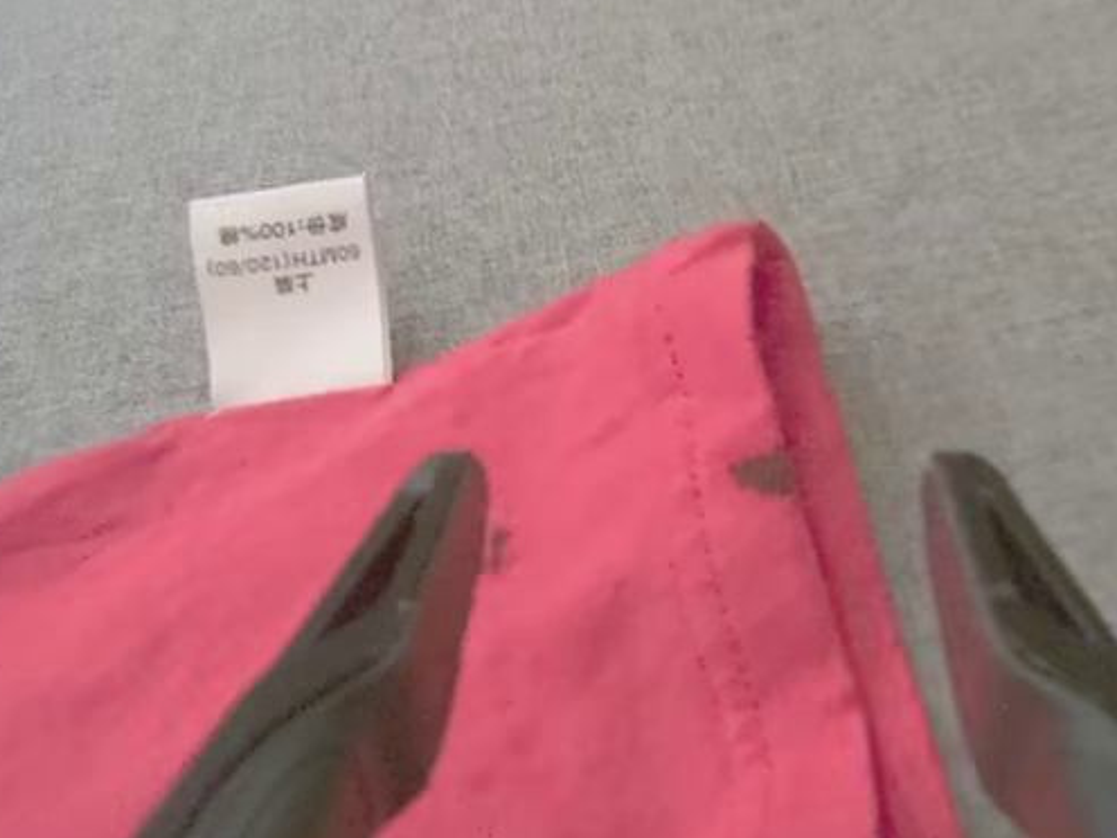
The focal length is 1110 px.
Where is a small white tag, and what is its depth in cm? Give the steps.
Location: (291, 289)
Edge pixels: (273, 190), (304, 395)
Apparent size = √((304 - 273)² + (395 - 190)²) = 207 px
True size ≈ 3.2 cm
Depth = focal length × true size / apparent size = 1110 × 3.2 / 207 = 17.2 cm
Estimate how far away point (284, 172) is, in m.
0.203
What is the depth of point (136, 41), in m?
0.242
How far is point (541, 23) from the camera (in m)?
0.221
